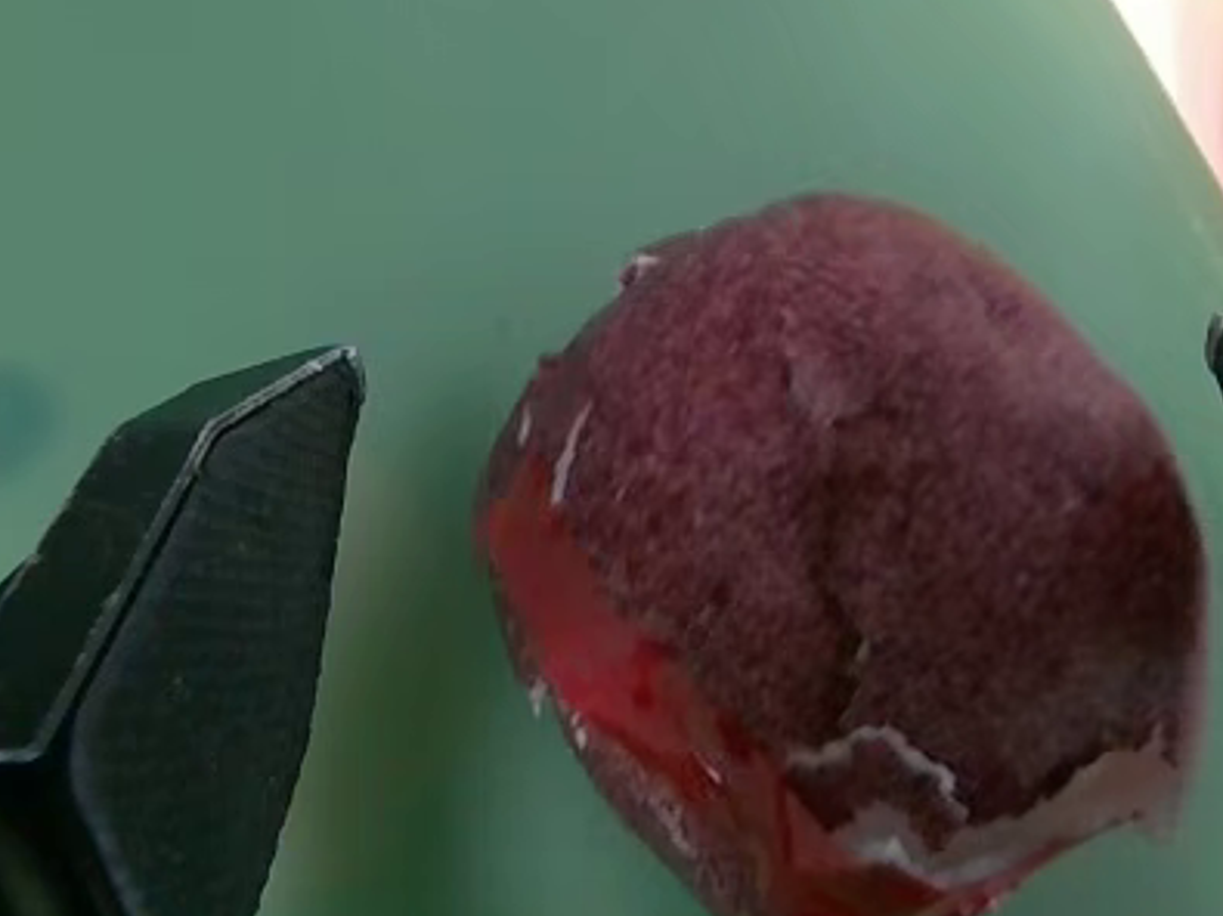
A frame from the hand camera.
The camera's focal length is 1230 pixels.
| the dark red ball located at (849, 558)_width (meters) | 0.055 |
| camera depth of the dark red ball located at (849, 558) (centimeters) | 8.9 |
